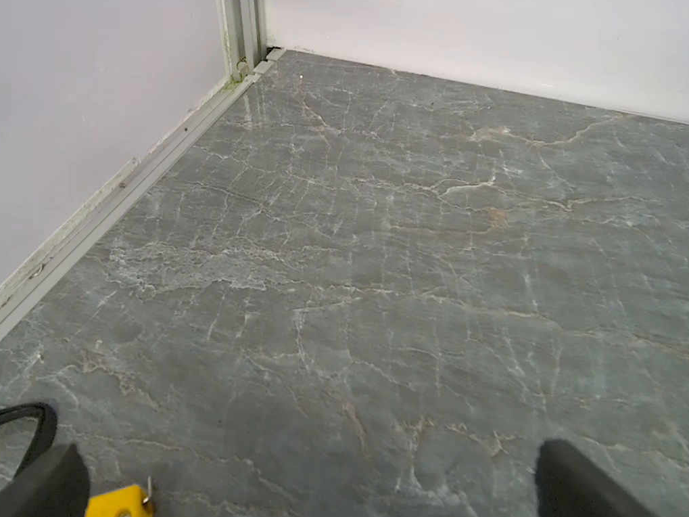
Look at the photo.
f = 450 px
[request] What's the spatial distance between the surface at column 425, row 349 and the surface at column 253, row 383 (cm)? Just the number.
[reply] 8.4
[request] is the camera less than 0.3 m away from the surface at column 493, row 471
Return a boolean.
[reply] True
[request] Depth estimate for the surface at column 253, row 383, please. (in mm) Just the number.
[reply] 215
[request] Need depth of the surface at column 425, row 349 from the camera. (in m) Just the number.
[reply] 0.232
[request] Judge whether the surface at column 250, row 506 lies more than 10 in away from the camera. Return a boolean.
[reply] False
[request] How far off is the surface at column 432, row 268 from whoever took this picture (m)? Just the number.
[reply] 0.265
